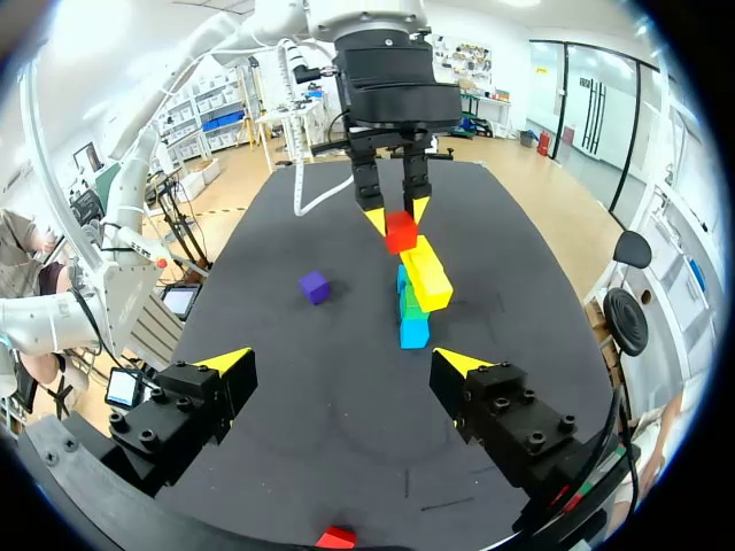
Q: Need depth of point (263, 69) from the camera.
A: Around 288.5 centimetres
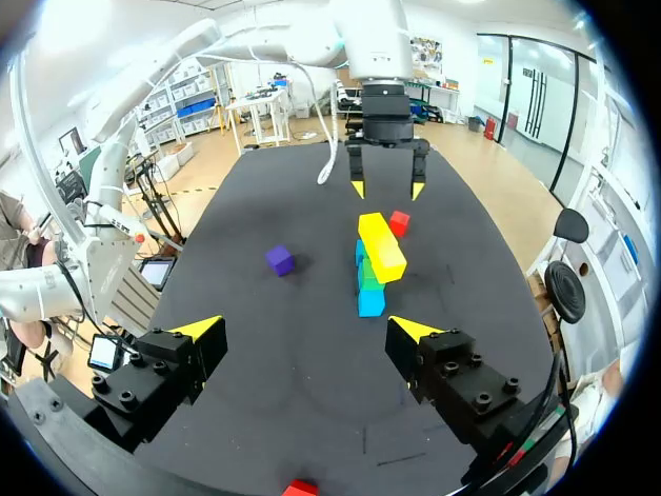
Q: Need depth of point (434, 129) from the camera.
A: Around 310.3 centimetres
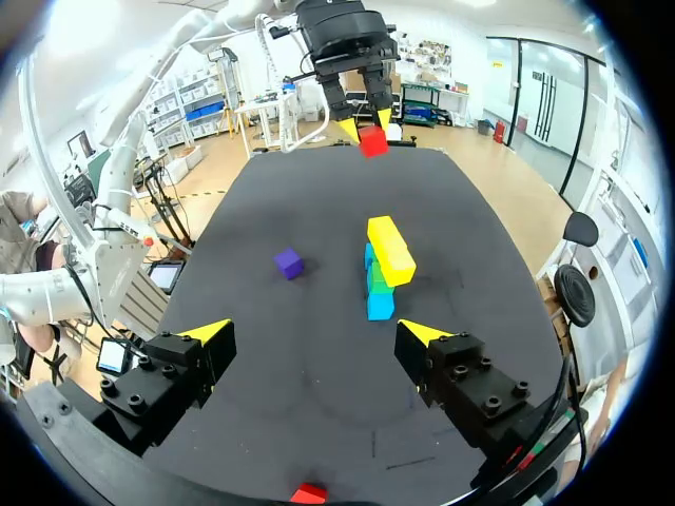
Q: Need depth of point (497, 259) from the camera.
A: Around 32.7 centimetres
